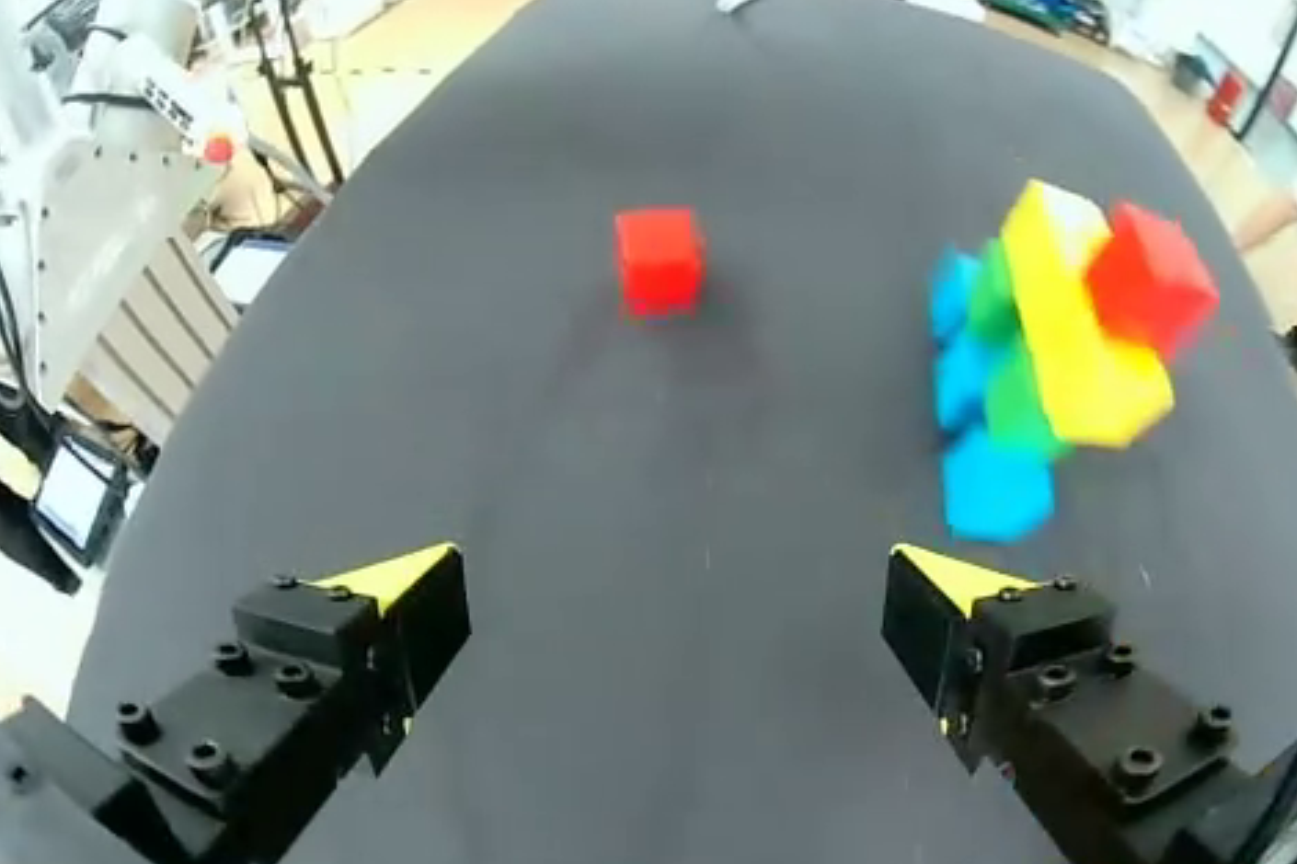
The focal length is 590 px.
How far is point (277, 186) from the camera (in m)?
1.458
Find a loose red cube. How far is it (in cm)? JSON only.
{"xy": [660, 255], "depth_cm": 22.8}
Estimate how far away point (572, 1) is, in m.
0.467
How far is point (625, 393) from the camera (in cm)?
22.2
